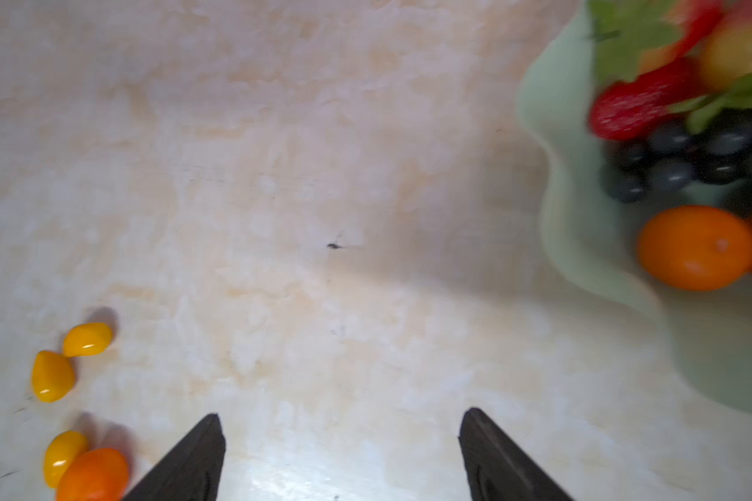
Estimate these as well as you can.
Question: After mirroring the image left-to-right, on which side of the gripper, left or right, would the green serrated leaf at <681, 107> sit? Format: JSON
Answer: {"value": "left"}

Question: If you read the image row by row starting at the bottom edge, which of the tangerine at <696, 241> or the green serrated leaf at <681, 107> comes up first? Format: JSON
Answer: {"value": "the tangerine"}

